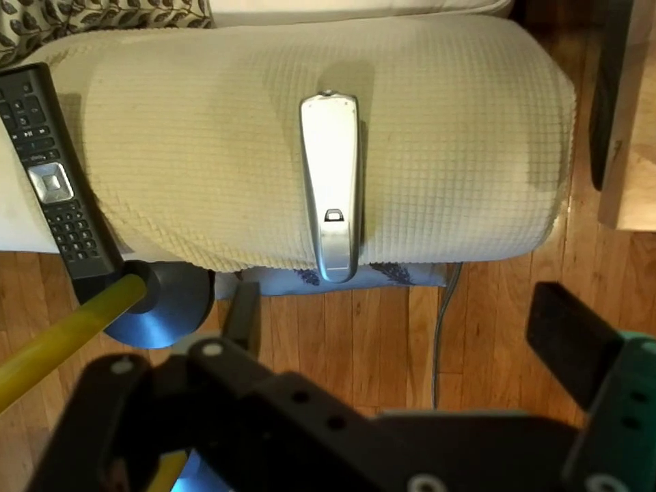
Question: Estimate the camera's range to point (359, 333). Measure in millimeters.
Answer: 1143 millimeters

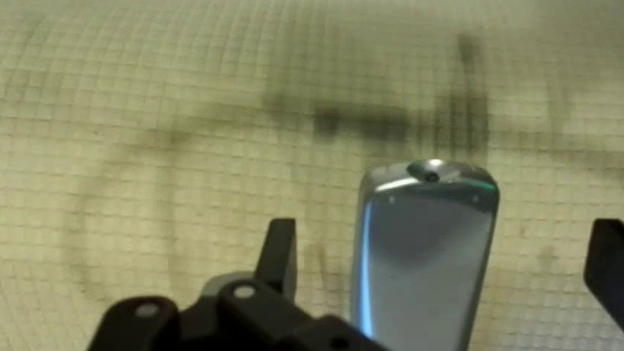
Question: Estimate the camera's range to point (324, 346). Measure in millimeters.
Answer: 90 millimeters

